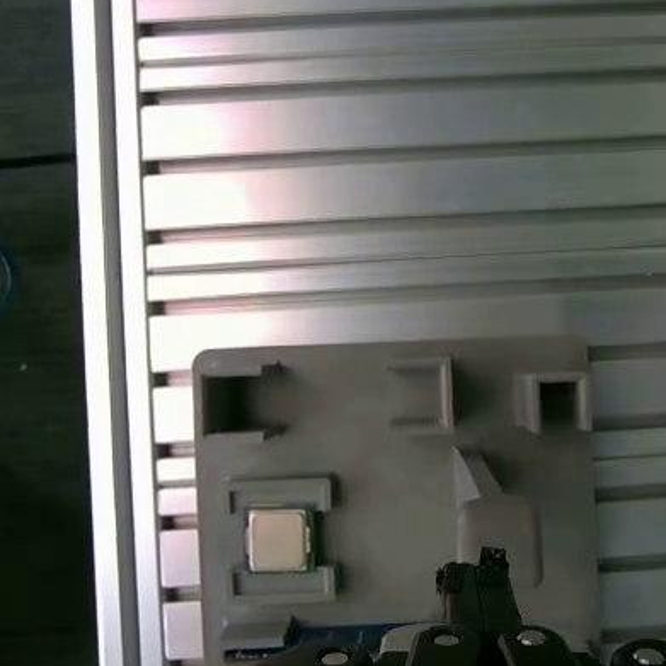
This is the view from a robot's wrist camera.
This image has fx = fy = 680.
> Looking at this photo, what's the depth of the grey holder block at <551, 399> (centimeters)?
It's 37.0 centimeters away.
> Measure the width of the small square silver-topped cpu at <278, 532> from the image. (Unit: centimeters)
Looks like 3.4 centimeters.
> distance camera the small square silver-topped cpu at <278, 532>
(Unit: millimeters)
About 356 millimeters from the camera.
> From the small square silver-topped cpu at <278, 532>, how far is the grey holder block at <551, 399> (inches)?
6.4 inches or so.
